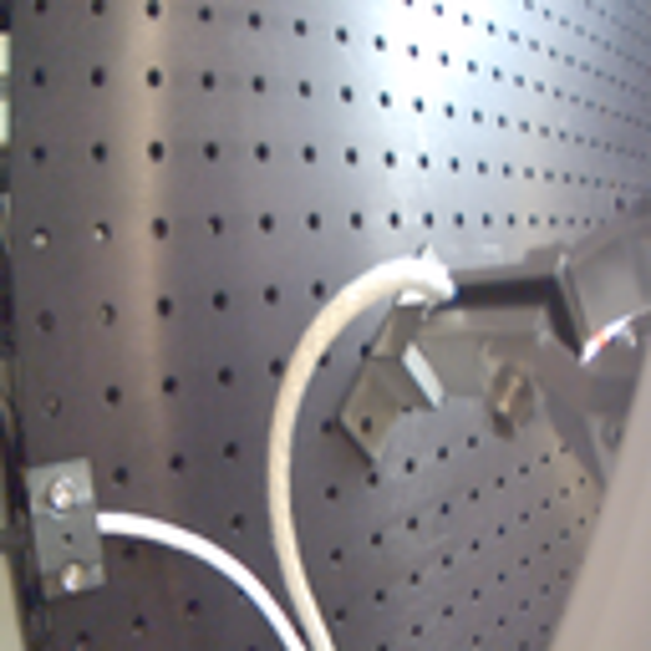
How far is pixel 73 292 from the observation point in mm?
191

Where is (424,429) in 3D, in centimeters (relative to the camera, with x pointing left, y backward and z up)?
(-5.1, -28.4, -4.1)

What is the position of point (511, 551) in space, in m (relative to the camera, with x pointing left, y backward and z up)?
(-0.118, -0.326, -0.109)

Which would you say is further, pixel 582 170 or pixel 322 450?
pixel 582 170

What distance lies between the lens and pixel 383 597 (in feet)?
0.89

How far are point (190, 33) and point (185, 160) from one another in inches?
1.75

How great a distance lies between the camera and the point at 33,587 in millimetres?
229

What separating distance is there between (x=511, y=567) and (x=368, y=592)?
0.12m

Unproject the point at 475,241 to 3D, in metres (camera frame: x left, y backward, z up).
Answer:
(-0.086, -0.308, 0.039)

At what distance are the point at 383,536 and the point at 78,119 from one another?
20.8 cm

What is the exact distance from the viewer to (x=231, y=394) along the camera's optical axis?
8.89 inches

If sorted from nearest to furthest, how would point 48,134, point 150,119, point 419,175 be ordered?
point 48,134 → point 150,119 → point 419,175

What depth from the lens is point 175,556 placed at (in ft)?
0.69

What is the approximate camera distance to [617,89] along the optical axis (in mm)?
422

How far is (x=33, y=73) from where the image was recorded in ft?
0.59

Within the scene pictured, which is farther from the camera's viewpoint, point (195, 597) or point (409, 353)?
point (409, 353)

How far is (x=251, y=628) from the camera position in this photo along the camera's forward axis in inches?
9.00

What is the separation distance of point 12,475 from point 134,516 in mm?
124

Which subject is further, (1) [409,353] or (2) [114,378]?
(1) [409,353]

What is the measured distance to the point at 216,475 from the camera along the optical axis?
8.72 inches

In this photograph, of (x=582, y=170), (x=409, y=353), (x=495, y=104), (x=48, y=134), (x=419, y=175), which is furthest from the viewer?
(x=582, y=170)

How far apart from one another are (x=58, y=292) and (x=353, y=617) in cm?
18.2

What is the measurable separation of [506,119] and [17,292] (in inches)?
11.52
